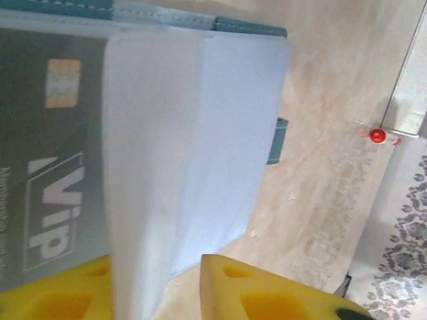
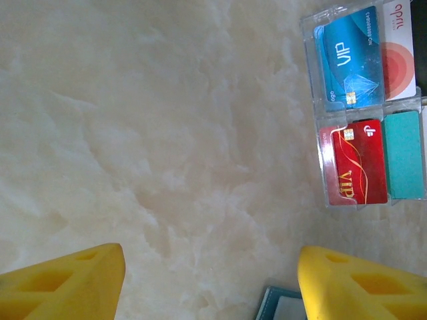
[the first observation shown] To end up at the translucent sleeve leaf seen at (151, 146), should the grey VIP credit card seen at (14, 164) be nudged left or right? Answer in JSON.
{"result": "right"}
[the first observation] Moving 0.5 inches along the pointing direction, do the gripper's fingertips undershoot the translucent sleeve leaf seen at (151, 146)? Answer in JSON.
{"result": true}
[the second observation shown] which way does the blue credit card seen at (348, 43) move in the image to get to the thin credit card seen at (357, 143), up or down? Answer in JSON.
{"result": "down"}
